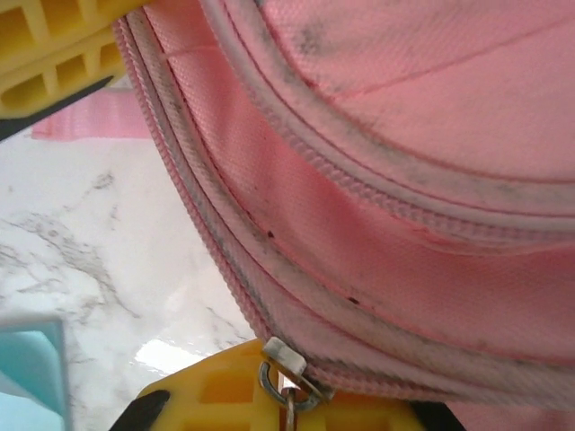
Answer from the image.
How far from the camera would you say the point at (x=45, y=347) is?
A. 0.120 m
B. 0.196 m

B

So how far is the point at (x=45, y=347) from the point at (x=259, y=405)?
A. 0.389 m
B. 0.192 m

B

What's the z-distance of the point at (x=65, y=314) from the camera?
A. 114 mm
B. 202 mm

B

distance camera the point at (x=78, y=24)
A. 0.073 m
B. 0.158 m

A

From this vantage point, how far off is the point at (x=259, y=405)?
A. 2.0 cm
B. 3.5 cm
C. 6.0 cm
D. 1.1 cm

C

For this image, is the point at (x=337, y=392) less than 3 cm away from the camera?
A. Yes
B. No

B

